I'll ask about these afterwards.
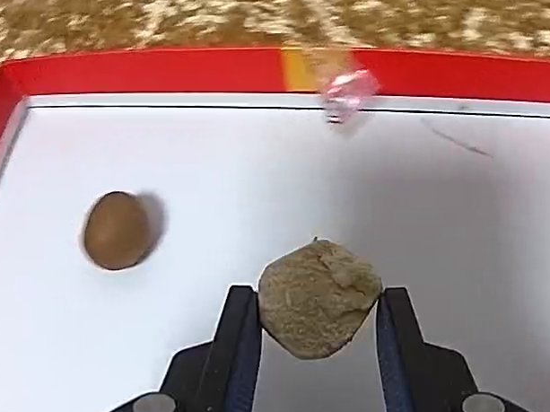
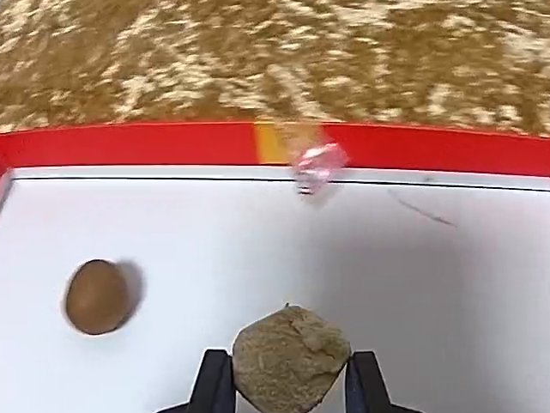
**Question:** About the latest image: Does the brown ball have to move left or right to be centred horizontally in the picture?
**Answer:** right

